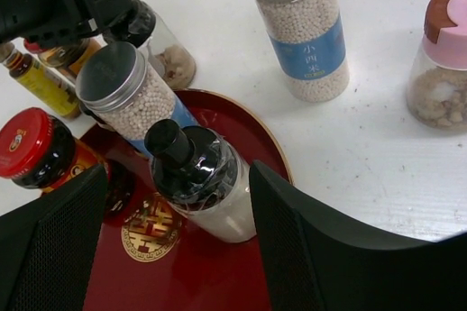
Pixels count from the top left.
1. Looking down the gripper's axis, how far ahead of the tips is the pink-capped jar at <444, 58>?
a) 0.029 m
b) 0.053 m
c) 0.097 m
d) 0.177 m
c
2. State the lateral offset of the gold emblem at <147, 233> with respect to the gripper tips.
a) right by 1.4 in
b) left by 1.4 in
b
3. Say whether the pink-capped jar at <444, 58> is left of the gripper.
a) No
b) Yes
a
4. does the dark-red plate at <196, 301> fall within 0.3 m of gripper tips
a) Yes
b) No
a
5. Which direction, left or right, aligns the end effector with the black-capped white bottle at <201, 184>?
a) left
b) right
b
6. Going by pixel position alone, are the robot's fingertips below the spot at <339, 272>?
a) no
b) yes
a
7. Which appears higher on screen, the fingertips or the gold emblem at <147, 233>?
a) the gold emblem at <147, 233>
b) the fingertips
b
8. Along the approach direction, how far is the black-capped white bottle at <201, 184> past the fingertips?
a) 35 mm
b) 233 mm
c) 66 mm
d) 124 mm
a
